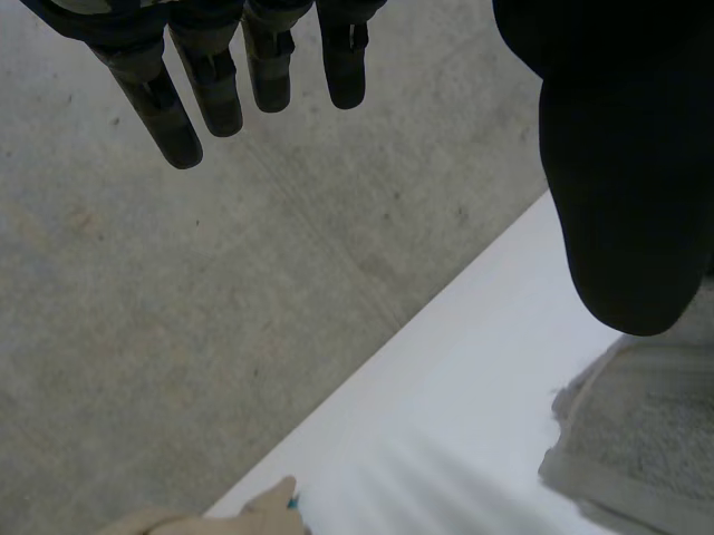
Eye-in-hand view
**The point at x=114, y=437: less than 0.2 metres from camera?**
no

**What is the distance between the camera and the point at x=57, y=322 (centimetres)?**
That's 55.4 centimetres.

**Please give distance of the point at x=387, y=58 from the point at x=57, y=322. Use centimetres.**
Best guess: 62.4 centimetres.

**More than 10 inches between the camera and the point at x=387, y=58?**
yes

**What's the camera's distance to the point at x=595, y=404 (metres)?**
Looks like 0.279 metres.

